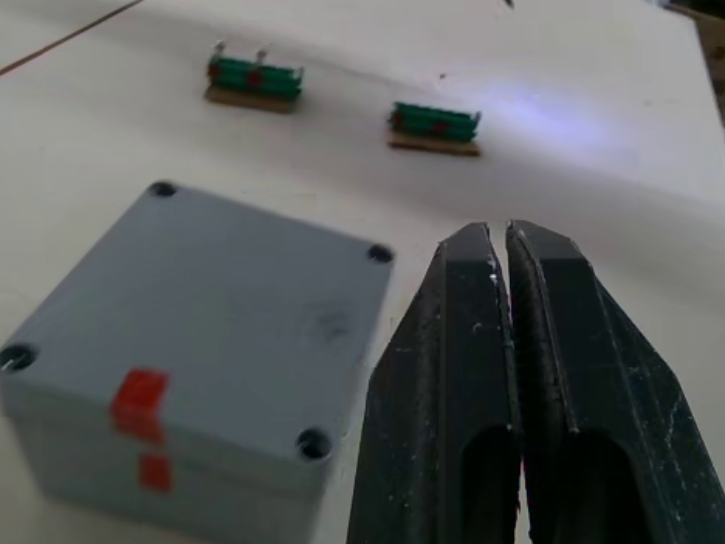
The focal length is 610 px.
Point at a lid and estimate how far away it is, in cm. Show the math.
Position in the image: (199, 301)
Edges: (54, 288), (358, 378)
Apparent span = √((358 - 54)² + (378 - 288)²) = 317 px
Physical span ≈ 7.6 cm
Depth = focal length × physical span / apparent span = 610 × 7.6 / 317 = 14.6 cm
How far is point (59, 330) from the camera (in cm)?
13.6
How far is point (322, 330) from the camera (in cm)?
15.5
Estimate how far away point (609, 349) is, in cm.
6.7
